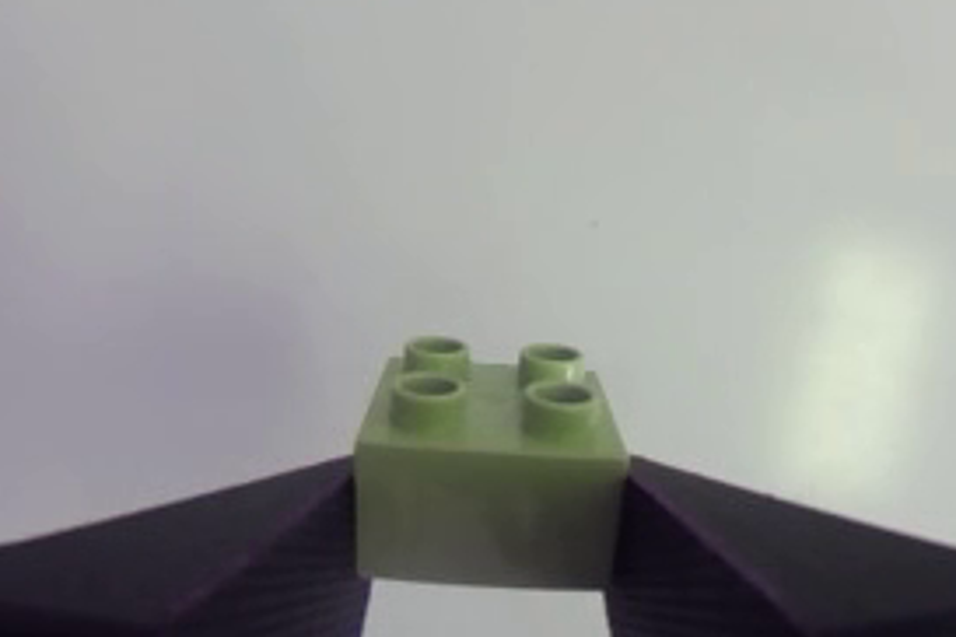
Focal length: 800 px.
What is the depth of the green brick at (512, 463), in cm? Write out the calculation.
Actual size ≈ 3.1 cm
Edges: (355, 454), (624, 471)
Size in pixels = sqrt((624 - 355)^2 + (471 - 454)^2) = 270 px
Distance = focal length * actual size / size in pixels = 800 * 3.1 / 270 = 9.2 cm
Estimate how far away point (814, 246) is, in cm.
21.1
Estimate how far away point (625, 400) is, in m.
0.207
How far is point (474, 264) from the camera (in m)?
0.207
